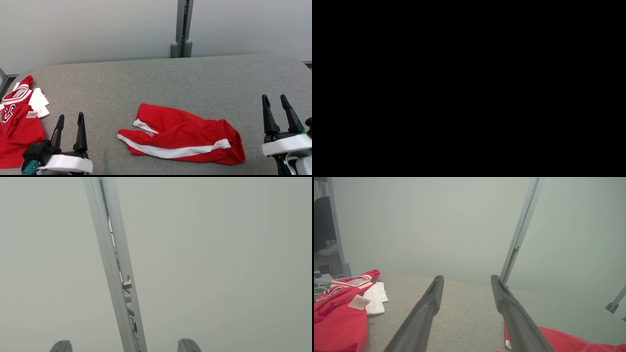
The surface at column 67, row 178 is at a depth of 66.1 cm.
Along the camera's viewing axis, the surface at column 302, row 283 is 69.0 cm out.
The segment joining the surface at column 272, row 235 and the surface at column 4, row 265 has a length of 67.7 cm.
Measured point to point, the surface at column 51, row 212 and the surface at column 67, row 178 are 8.6 cm apart.
The distance between the lens and the surface at column 162, row 265 is 69.3 cm.
By my estimate, the surface at column 158, row 222 is 68.0 cm from the camera.
The surface at column 4, row 265 is at a depth of 67.9 cm.
